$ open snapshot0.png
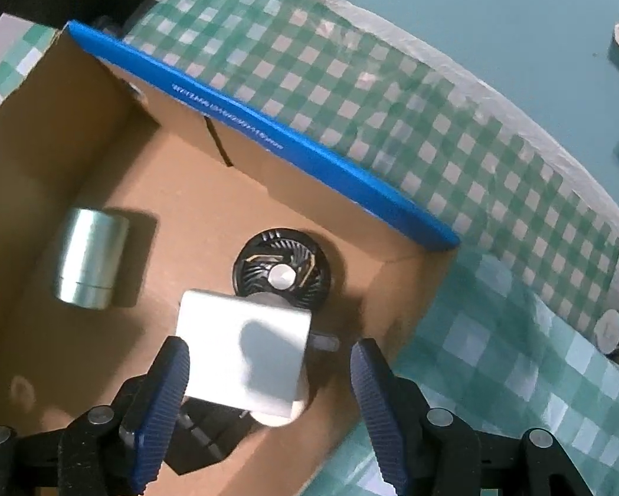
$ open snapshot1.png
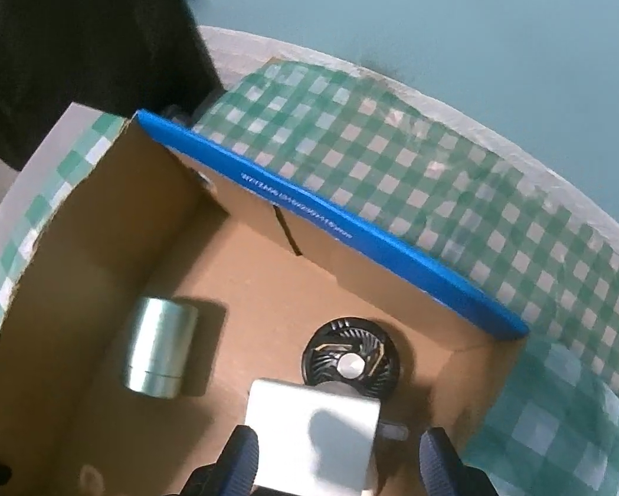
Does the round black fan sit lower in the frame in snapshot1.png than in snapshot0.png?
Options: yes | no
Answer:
yes
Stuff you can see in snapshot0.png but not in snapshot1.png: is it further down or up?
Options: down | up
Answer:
down
